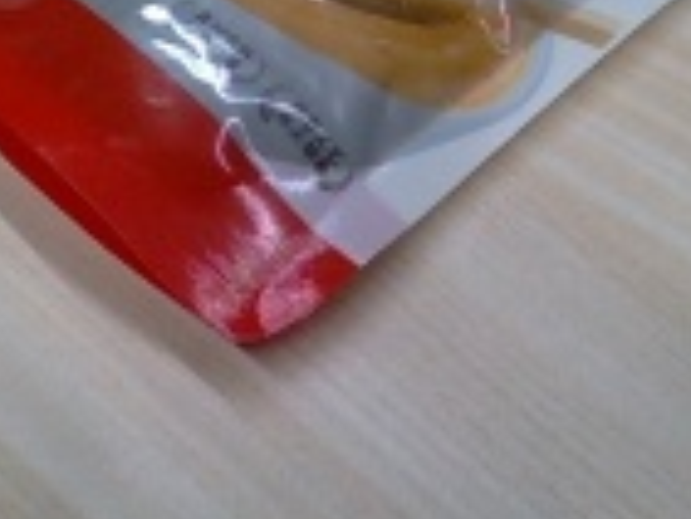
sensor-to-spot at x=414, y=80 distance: 0.155 m
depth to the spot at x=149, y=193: 0.141 m
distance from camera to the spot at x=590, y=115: 0.166 m
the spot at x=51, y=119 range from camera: 0.145 m
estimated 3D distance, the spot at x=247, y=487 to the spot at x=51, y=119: 0.057 m
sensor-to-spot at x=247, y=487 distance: 0.133 m
